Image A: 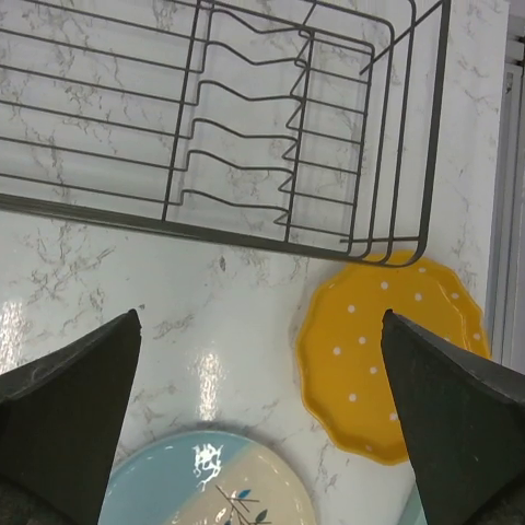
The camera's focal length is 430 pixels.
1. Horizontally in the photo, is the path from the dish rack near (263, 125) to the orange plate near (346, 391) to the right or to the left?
right
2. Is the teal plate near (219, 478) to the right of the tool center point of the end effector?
no
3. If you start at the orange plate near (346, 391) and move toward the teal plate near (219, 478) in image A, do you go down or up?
down
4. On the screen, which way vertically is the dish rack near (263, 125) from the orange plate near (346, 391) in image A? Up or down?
up
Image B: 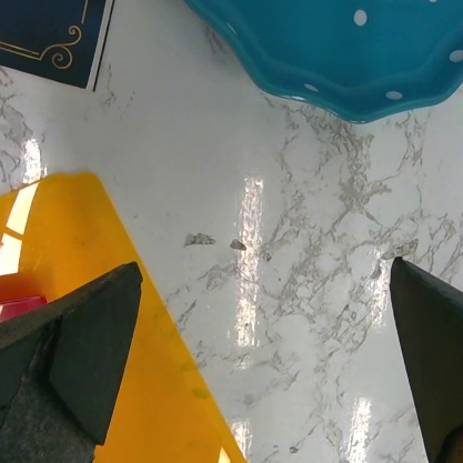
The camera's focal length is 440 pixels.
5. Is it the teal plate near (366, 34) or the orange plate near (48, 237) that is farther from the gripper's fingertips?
the teal plate
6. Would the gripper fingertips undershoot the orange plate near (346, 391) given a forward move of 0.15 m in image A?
no
